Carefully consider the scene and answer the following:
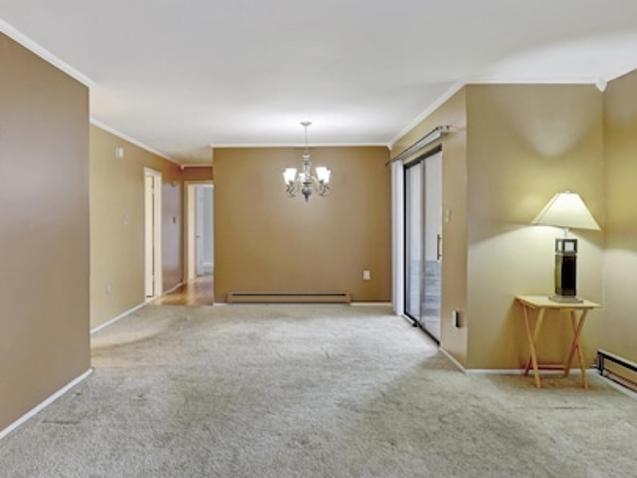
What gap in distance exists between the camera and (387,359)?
416 centimetres

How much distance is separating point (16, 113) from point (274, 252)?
4426mm

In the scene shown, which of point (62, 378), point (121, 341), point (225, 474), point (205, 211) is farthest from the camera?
point (205, 211)

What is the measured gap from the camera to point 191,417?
286 cm

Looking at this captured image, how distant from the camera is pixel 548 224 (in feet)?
11.4

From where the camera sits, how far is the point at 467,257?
12.3 ft

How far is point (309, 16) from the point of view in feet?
7.75

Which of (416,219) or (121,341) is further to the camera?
(416,219)

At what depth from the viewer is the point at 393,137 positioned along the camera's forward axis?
6186 millimetres

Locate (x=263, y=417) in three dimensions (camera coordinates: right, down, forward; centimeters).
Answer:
(-36, 112, 289)

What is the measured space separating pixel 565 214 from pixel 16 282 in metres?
3.76

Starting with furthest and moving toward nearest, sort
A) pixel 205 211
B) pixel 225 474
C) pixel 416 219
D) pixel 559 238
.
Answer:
pixel 205 211 > pixel 416 219 > pixel 559 238 > pixel 225 474

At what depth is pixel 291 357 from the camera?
4.15 metres

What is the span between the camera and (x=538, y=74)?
3555 millimetres

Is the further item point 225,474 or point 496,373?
point 496,373

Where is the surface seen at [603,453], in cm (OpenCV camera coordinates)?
(150, 113, 258)

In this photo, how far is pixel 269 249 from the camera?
667 centimetres

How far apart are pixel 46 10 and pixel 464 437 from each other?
3310 millimetres

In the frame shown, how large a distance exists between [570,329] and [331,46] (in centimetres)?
295

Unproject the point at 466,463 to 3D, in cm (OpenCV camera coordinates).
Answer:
(74, 114, 243)

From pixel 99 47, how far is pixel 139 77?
2.08 feet

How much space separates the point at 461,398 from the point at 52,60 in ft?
12.1

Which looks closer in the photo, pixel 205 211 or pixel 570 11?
pixel 570 11
